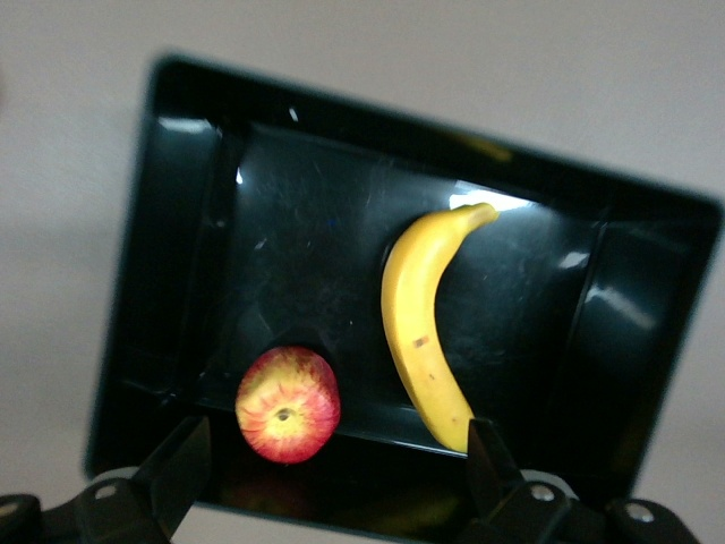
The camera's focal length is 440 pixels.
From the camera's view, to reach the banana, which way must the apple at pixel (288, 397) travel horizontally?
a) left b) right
b)
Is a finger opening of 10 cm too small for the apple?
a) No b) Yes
a)
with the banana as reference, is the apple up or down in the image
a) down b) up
a)
